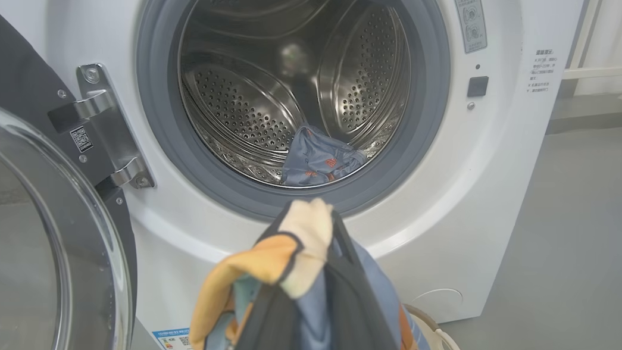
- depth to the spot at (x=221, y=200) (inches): 14.7
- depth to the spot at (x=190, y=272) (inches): 16.0
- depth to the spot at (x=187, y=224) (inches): 15.2
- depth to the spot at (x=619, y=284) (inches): 22.3
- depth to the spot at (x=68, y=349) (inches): 9.0
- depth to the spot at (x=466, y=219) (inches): 15.9
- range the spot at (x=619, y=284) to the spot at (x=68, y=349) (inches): 35.8
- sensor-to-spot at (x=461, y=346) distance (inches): 20.4
